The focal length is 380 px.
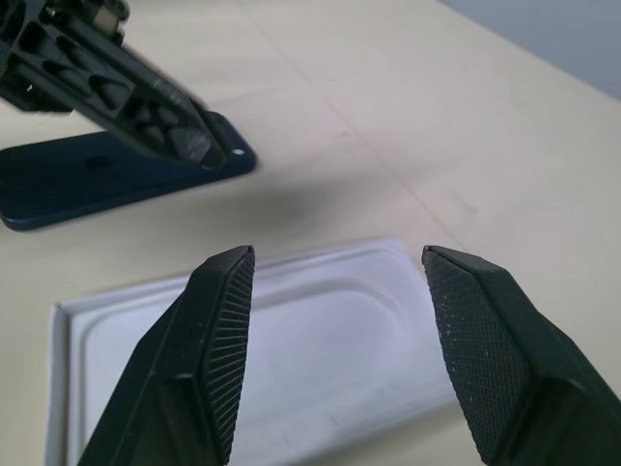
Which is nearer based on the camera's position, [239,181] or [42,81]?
[42,81]

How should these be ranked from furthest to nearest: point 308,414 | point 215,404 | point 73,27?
point 308,414
point 73,27
point 215,404

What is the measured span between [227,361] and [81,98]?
0.384ft

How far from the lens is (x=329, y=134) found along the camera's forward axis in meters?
0.357

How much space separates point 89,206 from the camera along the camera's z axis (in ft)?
0.806

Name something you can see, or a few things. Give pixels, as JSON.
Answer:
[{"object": "phone", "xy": [88, 175]}, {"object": "insert", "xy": [320, 360]}]

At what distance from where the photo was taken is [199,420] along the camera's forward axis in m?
0.061

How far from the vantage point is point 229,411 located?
2.78 inches

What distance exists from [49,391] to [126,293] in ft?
0.192

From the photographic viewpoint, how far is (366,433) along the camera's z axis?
172 mm

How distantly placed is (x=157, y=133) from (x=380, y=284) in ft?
0.516

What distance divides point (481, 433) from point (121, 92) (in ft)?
0.484

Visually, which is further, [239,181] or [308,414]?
[239,181]

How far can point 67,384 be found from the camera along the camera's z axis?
17.8 centimetres

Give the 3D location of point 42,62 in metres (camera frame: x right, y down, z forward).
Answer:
(-0.090, -0.058, 0.130)

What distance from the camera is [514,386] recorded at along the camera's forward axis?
6.0cm

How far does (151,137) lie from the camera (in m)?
0.144

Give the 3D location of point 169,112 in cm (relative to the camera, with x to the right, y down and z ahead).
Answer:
(-5.0, -4.4, 14.0)
